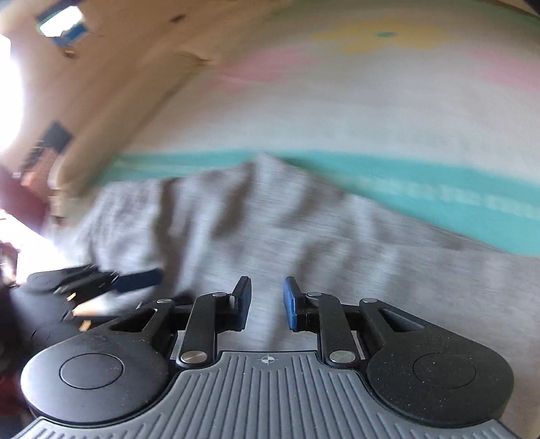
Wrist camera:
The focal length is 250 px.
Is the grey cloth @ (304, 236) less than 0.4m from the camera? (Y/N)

Y.

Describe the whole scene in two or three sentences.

A rumpled grey cloth is spread over a pale surface that has a teal band and faint pink and yellow patches. The black fingers of a gripper reach in from the bottom of the view. On the left, past the edge of the surface, is a blurry area with dark and reddish shapes.

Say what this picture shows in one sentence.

A black gripper is in front of a wrinkled grey cloth lying on a pale surface with a teal band.

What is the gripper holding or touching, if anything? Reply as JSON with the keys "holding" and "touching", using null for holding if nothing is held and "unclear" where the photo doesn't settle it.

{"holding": null, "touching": "unclear"}

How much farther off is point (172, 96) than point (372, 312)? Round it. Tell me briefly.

I'd say 0.55m.

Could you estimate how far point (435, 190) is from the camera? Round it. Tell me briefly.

About 0.22m from the camera.

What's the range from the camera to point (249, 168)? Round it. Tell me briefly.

About 0.32m.

